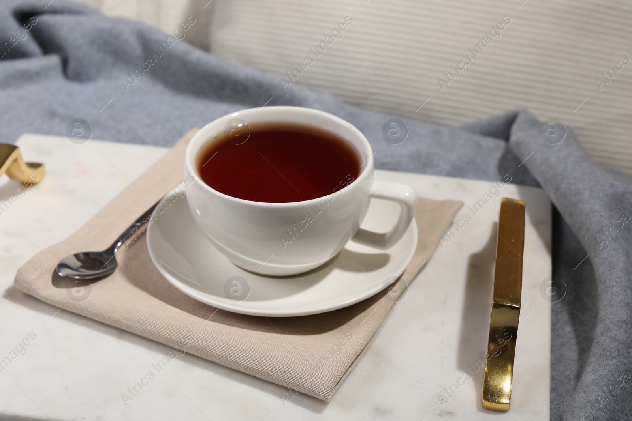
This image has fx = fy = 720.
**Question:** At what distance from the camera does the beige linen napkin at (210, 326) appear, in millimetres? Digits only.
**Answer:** 379

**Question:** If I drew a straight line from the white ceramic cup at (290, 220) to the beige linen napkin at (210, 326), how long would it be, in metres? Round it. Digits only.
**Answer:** 0.07

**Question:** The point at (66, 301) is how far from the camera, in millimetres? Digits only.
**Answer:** 390

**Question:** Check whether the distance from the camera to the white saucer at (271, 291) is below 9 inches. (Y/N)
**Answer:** N

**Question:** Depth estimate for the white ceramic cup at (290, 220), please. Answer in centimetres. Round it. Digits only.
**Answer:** 37

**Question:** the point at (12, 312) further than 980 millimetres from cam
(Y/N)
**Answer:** N

